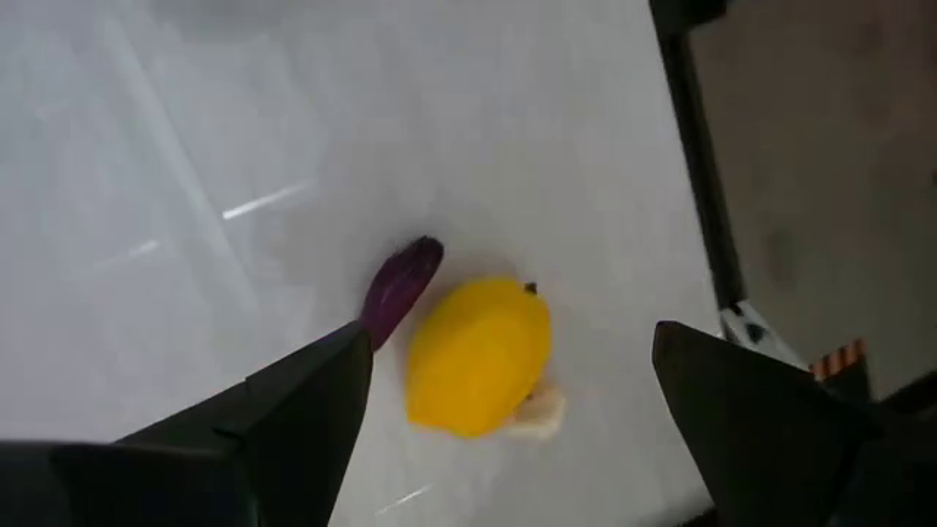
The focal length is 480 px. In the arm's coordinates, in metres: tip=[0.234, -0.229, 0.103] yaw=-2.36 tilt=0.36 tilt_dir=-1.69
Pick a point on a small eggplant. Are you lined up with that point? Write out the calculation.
Small eggplant: pixel (407, 270)
Spot straight below the gripper: (439, 291)
Gap right in the image ≈ -0.012 m
Gap up in the image ≈ 0.009 m
Image right, in the arm's axes = (cos(yaw), sin(yaw)) = (cos(-2.36), sin(-2.36)) = (-0.710, -0.704)
Image up, in the arm's axes = (-sin(yaw), cos(yaw)) = (0.704, -0.710)
Move = gap right × image right + gap up × image up = -0.012 × (-0.710, -0.704) + 0.009 × (0.704, -0.710) = (0.015, 0.002) m
Goal = tip + move = (0.234, -0.229) + (0.015, 0.002) = (0.249, -0.227) m
Length of the move = √(0.015² + 0.002²) = 0.015 m
Lined up (within 0.02 m)? 0.015 < 0.02, so yes
